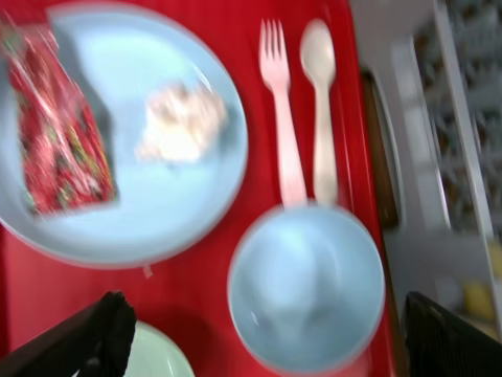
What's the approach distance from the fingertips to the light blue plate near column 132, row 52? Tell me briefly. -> That'd be 8.2 inches.
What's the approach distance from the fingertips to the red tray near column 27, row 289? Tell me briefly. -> That'd be 4.1 inches.
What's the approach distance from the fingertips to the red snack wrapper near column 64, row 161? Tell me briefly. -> That'd be 5.7 inches.
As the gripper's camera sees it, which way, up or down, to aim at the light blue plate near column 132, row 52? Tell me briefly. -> I'd say up.
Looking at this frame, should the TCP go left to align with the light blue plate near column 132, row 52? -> yes
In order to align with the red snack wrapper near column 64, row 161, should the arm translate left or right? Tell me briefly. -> The answer is left.
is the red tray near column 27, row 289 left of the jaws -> yes
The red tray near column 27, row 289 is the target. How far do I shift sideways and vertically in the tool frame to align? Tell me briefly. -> Shift 6.5 inches to the left and 3.6 inches down.
